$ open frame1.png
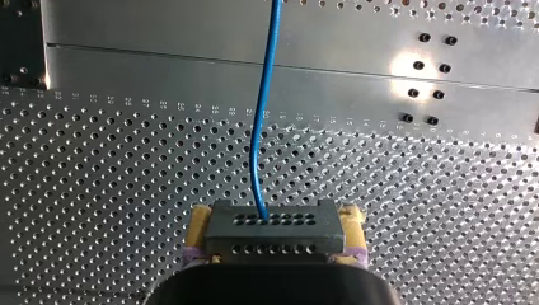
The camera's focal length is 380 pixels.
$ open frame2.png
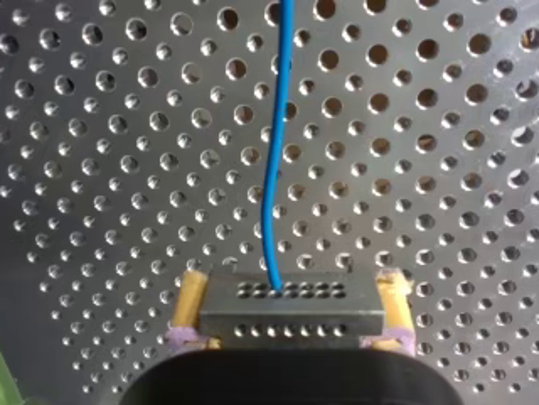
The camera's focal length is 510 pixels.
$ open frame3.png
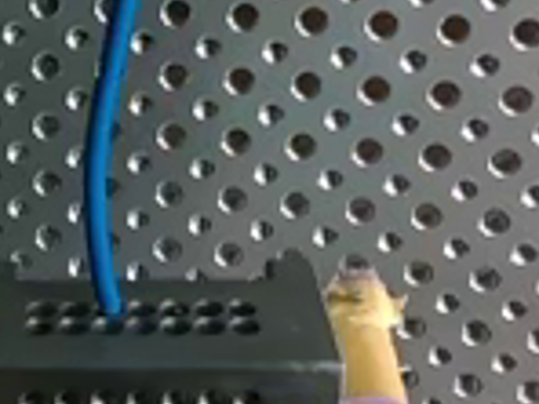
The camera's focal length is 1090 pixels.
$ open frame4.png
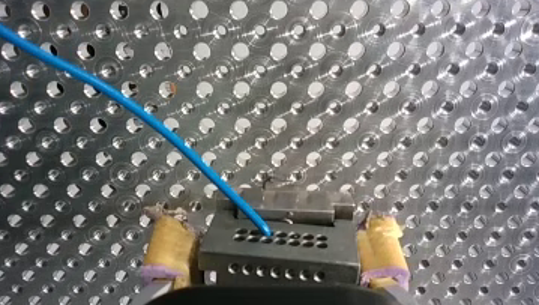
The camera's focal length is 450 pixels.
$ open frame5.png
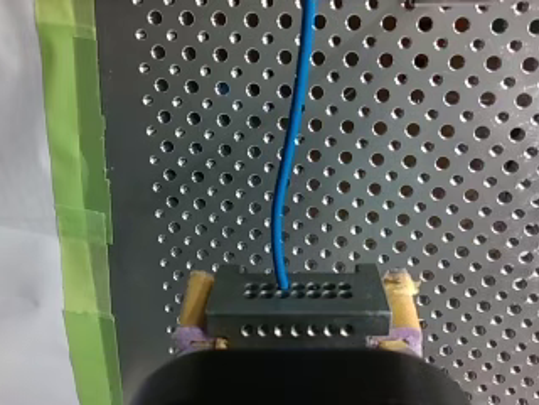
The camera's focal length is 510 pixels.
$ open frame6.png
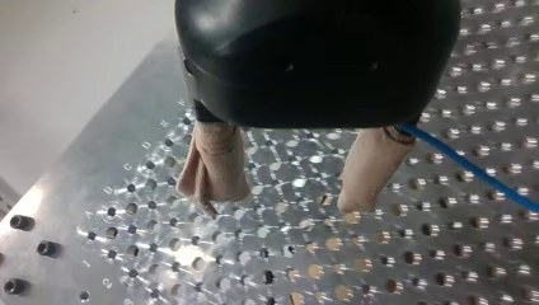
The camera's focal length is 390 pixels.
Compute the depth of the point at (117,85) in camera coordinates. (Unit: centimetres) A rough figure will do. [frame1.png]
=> 44
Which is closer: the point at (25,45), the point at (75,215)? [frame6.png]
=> point at (75,215)
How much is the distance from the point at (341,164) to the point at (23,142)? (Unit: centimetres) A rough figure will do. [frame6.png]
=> 114
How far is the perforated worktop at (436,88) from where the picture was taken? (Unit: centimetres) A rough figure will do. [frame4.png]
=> 25
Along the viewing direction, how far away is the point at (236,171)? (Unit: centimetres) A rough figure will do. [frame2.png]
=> 24
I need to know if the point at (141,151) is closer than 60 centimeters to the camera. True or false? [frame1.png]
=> True.
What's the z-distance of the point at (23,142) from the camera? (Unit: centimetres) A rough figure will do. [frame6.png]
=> 110
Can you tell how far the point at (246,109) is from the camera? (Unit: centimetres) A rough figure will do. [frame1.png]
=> 45
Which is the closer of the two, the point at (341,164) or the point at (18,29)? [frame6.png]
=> point at (341,164)
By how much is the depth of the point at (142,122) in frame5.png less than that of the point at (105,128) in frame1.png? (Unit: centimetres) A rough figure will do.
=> 13
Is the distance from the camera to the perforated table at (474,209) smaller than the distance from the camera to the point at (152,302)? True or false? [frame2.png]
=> True.
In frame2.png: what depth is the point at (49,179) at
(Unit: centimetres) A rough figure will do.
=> 26
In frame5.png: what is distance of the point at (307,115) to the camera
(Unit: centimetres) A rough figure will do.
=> 31
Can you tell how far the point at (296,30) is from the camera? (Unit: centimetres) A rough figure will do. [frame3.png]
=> 32
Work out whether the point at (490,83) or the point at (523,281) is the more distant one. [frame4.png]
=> point at (523,281)
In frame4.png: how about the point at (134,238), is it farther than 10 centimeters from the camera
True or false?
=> True.
